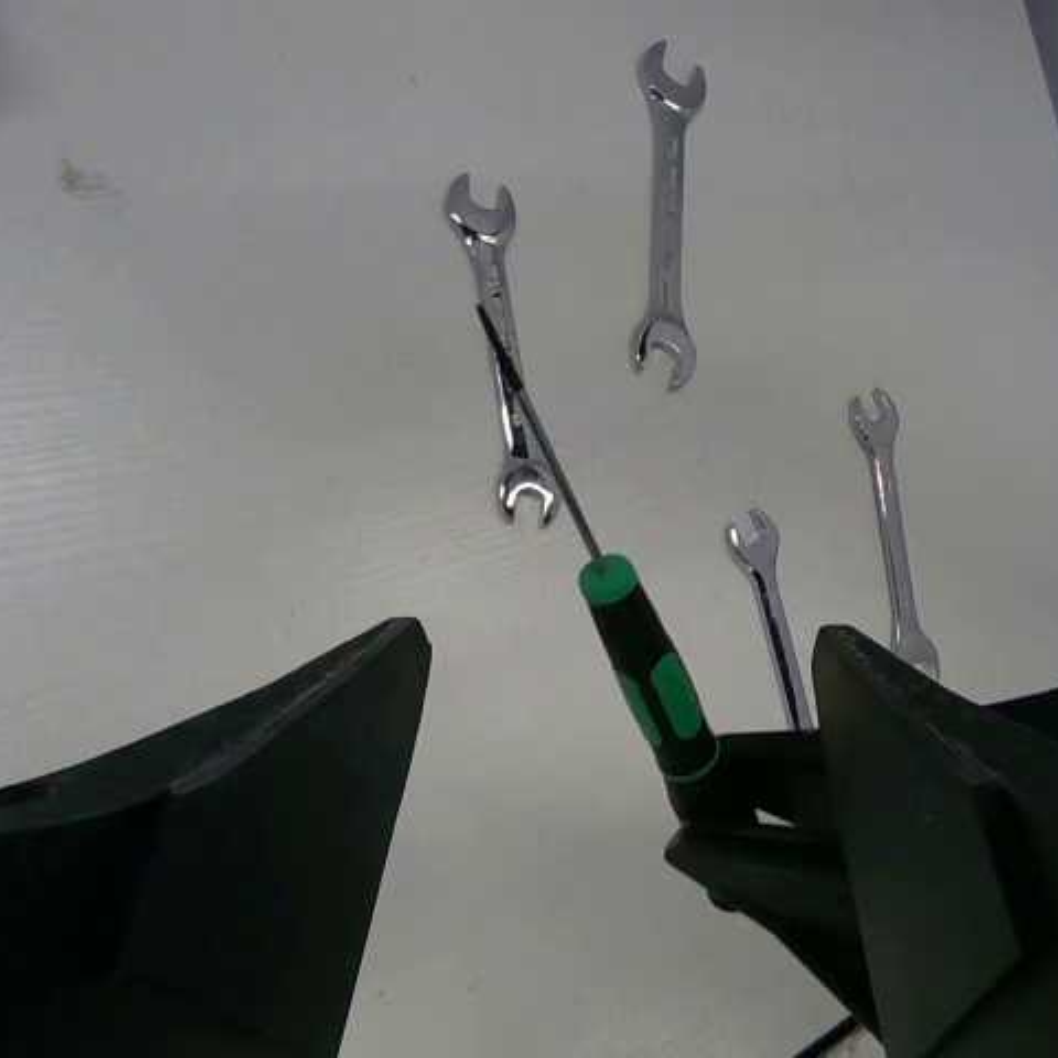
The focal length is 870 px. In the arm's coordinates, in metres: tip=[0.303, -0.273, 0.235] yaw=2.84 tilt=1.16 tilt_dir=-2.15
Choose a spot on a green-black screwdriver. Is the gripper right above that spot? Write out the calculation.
Green-black screwdriver: at (649, 671)
Spot straight below the gripper: (620, 641)
Error right in the image ≈ 0.005 m
Error up in the image ≈ -0.005 m
Image right, in the arm's axes = (cos(yaw), sin(yaw)) = (cos(2.84), sin(2.84)) = (-0.955, 0.297)
Image up, in the arm's axes = (-sin(yaw), cos(yaw)) = (-0.297, -0.955)
Move = error right · image right + error up · image up = 0.005 · (-0.955, 0.297) + (-0.005) · (-0.297, -0.955) = (-0.003, 0.006) m
Target = tip + move = (0.303, -0.273) + (-0.003, 0.006) = (0.300, -0.267) m
Distance to move = √((-0.003)² + 0.006²) = 0.007 m
Lined up (within 0.02 m)? 0.007 < 0.02, so yes
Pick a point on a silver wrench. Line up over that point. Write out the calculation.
Silver wrench: at (488, 230)
Spot straight below the gripper: (620, 641)
Error right in the image ≈ 0.044 m (measured in the arm's xy plane; from this camera angle, the point appears left of the landing spot)
Error up in the image ≈ 0.197 m
Image right, in the arm's axes = (cos(yaw), sin(yaw)) = (cos(2.84), sin(2.84)) = (-0.955, 0.297)
Image up, in the arm's axes = (-sin(yaw), cos(yaw)) = (-0.297, -0.955)
Move = error right · image right + error up · image up = 0.044 · (-0.955, 0.297) + 0.197 · (-0.297, -0.955) = (-0.101, -0.175) m
Target = tip + move = (0.303, -0.273) + (-0.101, -0.175) = (0.202, -0.448) m
Distance to move = √((-0.101)² + (-0.175)²) = 0.202 m
Lined up already (within 0.02 m)? 0.202 ≥ 0.02, so no
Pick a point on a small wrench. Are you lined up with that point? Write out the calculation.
Small wrench: at (673, 104)
Spot straight below the gripper: (620, 641)
Error right in the image ≈ 0.135 m
Error up in the image ≈ 0.293 m
Image right, in the arm's axes = (cos(yaw), sin(yaw)) = (cos(2.84), sin(2.84)) = (-0.955, 0.297)
Image up, in the arm's axes = (-sin(yaw), cos(yaw)) = (-0.297, -0.955)
Move = error right · image right + error up · image up = 0.135 · (-0.955, 0.297) + 0.293 · (-0.297, -0.955) = (-0.216, -0.240) m
Target = tip + move = (0.303, -0.273) + (-0.216, -0.240) = (0.087, -0.513) m
Distance to move = √((-0.216)² + (-0.240)²) = 0.323 m
Lined up (within 0.02 m)? 0.323 ≥ 0.02, so no
